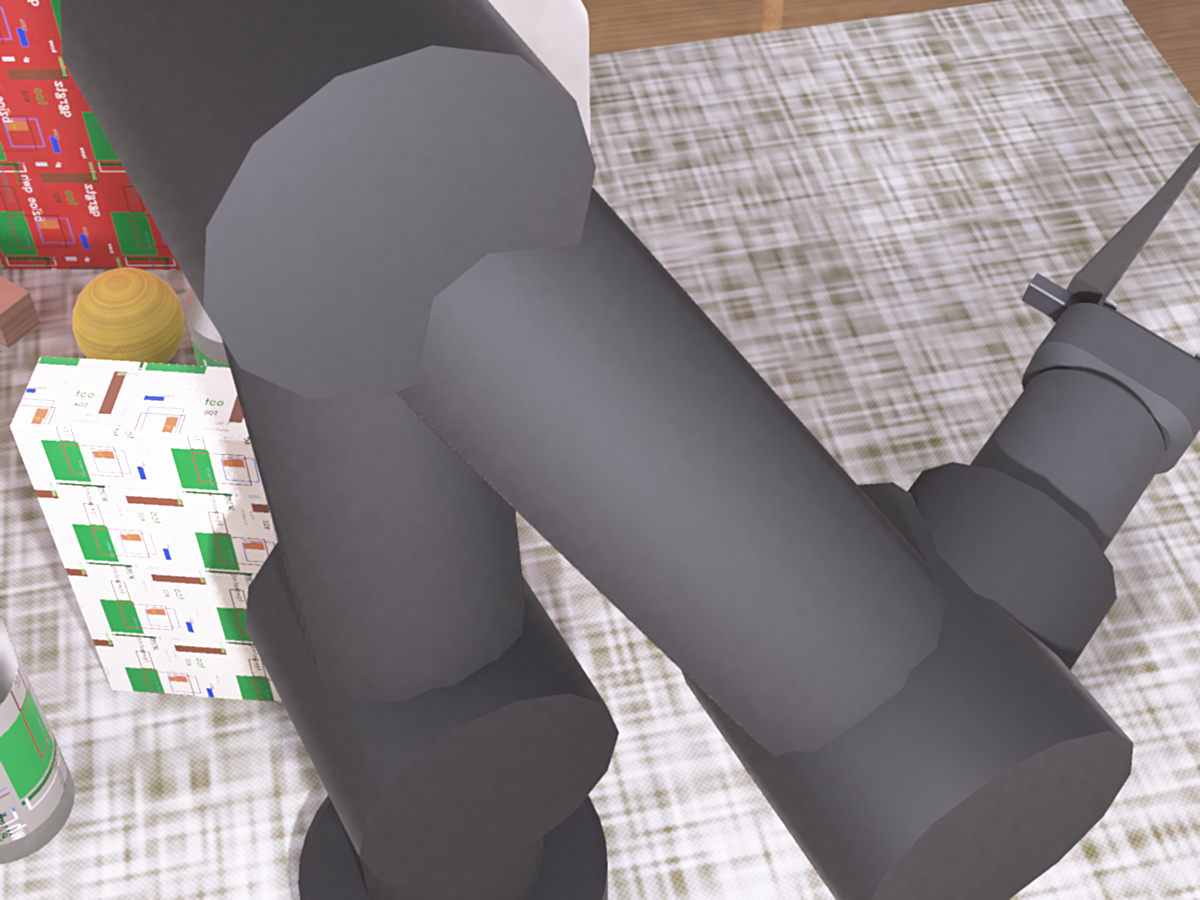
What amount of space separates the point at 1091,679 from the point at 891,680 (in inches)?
13.70

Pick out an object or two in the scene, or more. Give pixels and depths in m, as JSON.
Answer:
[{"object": "box", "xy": [153, 518], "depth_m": 0.682}]

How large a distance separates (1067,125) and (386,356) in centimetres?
75.3

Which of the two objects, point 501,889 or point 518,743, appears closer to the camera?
point 518,743

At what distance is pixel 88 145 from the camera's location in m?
0.90

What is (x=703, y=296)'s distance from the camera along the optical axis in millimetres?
952

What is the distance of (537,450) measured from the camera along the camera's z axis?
0.42 metres

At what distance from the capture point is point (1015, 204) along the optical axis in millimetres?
1002

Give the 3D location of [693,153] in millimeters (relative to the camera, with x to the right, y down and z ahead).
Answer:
(56, -178, 1035)

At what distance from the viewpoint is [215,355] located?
79.8 centimetres

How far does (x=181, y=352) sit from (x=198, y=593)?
0.24 meters

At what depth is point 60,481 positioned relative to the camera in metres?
0.67

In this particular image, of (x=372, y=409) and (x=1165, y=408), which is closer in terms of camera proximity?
(x=372, y=409)

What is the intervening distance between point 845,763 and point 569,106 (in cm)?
20.1

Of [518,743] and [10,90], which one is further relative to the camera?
[10,90]

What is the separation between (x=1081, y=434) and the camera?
0.54 metres

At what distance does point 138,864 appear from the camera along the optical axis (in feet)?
2.37

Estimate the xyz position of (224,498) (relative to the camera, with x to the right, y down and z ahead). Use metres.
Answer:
(-0.146, 0.019, 0.669)
